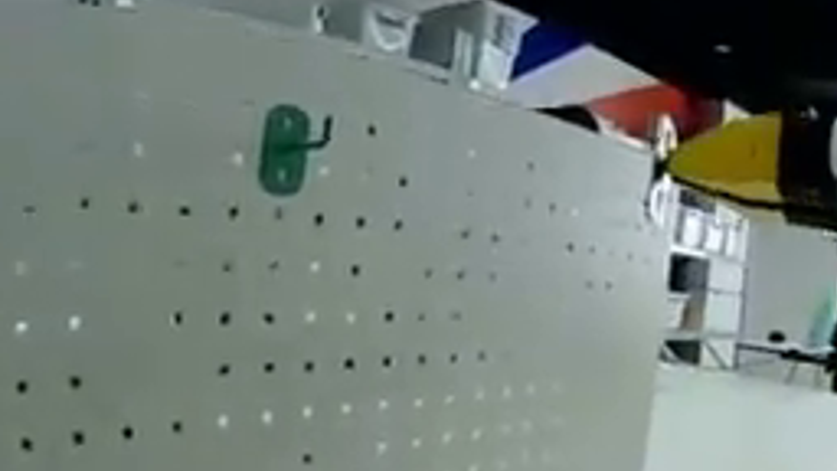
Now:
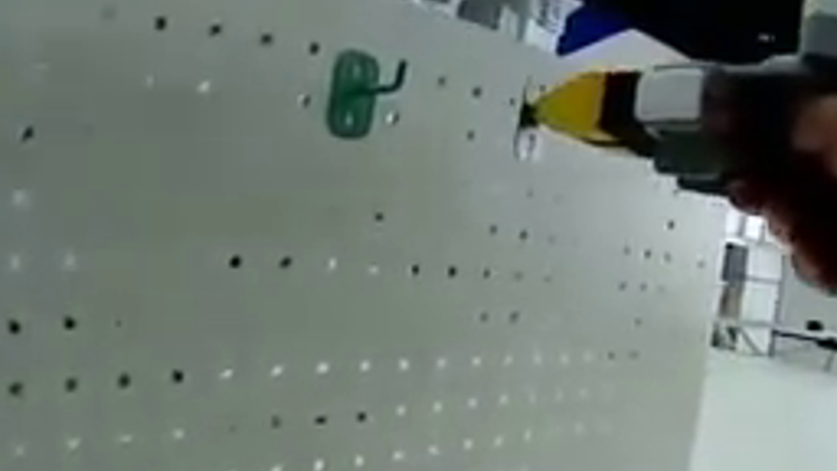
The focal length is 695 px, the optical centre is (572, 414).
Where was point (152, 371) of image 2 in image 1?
[104, 427]
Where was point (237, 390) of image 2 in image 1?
[187, 441]
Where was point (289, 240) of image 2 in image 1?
[228, 295]
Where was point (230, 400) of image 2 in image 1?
[180, 451]
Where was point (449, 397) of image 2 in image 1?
[392, 438]
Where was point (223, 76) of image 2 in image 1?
[158, 139]
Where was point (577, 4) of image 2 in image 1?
[532, 22]
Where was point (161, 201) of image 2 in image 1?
[105, 263]
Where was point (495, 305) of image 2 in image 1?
[435, 346]
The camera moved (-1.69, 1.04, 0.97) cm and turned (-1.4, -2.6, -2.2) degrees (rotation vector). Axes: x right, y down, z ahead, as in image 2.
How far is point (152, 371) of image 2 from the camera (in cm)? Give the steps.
In image 1: (104, 427)
Lens distortion: too large to triangulate
Depth ~ 26.2 cm
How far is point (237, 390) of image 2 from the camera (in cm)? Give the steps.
In image 1: (187, 441)
Lens distortion: too large to triangulate
Depth ~ 29.6 cm
